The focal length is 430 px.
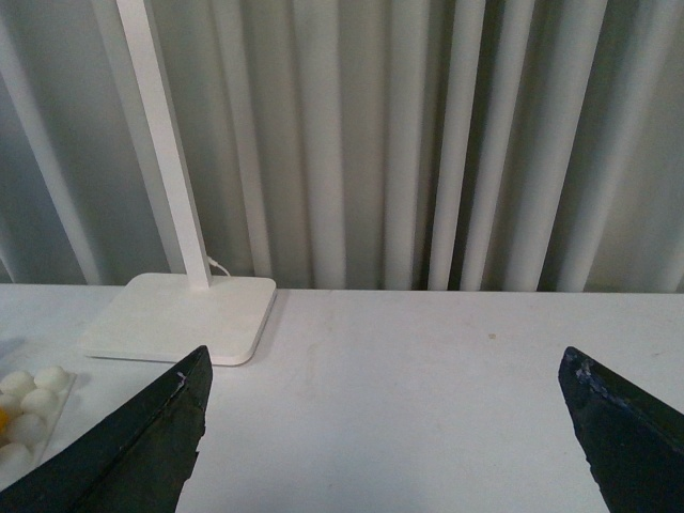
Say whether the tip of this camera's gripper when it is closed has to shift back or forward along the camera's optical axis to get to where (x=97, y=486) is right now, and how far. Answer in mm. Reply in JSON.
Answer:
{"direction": "back", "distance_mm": 39}

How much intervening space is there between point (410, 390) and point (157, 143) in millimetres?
377

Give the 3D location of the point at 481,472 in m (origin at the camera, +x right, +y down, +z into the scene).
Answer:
(0.117, 0.178, 0.356)

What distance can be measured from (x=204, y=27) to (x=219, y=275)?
1.071ft

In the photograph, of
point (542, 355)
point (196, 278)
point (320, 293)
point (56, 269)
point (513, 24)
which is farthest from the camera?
point (56, 269)

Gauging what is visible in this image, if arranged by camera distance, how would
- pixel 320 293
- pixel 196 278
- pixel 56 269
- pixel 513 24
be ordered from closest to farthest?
pixel 513 24 < pixel 196 278 < pixel 320 293 < pixel 56 269

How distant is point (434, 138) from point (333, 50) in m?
0.16

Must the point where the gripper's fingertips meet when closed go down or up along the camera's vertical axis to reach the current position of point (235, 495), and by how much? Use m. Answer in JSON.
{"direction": "down", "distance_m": 0.168}

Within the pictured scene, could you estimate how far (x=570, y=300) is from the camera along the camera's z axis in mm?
570

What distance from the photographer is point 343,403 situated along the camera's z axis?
0.42 meters

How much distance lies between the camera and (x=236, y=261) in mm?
651

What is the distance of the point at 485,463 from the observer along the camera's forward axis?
0.36m

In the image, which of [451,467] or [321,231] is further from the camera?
[321,231]

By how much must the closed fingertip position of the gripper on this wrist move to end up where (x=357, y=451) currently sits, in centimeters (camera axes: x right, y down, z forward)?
(0.5, 14.6, 27.6)

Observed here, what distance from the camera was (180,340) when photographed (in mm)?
480

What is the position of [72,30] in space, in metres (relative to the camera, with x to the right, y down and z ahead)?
(-0.318, -0.272, 0.496)

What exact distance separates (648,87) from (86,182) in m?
0.71

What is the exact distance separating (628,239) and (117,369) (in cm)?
68.2

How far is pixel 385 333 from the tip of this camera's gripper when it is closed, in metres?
0.42

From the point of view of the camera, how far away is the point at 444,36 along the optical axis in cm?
48.1

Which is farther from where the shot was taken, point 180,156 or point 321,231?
point 321,231

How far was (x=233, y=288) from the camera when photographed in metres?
0.57

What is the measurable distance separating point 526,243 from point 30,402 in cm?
58.4

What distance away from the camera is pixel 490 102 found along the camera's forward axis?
496 mm

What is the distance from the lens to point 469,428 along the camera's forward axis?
396 millimetres

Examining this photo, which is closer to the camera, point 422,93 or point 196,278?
point 422,93

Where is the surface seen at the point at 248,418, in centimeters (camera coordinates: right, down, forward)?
(-9.1, 15.1, 41.0)
